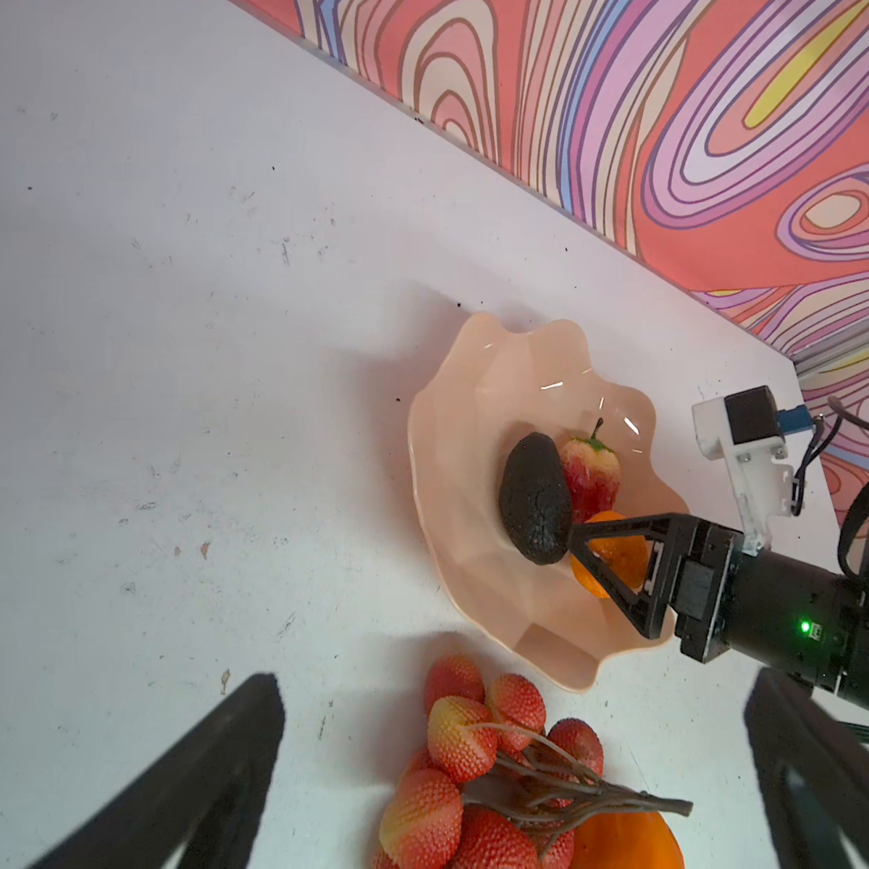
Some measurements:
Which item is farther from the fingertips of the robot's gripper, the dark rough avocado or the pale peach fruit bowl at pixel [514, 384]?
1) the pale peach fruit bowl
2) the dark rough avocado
1
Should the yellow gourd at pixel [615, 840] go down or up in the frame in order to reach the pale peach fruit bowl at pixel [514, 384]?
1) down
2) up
2
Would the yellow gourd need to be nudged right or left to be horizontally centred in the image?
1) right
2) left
2
